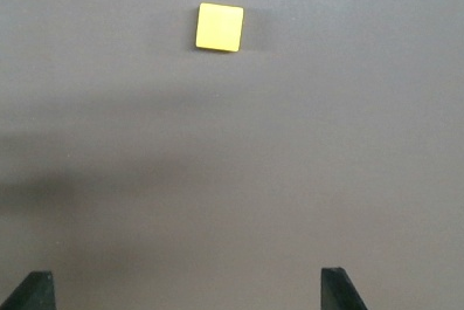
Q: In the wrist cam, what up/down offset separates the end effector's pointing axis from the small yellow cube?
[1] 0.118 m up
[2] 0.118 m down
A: [1]
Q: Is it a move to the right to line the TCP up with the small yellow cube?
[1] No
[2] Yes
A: [2]
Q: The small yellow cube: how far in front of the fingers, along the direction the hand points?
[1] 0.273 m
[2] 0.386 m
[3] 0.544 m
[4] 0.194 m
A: [2]
